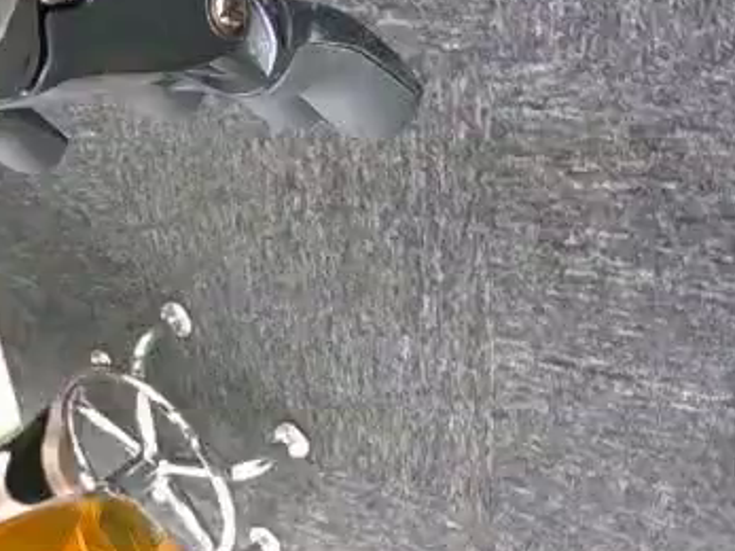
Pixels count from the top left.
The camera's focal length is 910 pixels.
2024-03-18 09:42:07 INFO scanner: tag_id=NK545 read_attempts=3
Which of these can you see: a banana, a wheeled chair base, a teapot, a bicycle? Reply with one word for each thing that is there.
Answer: Chair
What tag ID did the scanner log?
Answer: The scanner logged tag ID NK545.
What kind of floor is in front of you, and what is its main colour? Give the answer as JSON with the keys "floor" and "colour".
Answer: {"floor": "carpet", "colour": "grey"}
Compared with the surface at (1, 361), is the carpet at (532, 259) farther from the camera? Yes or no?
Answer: no
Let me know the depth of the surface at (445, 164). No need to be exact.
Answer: around 90 cm
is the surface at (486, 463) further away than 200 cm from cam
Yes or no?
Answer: no
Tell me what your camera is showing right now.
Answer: A grey, streaky floor seen from above, with dark gripper parts at the top left and a shiny metal base with a ring and casters at the lower left, next to something orange.
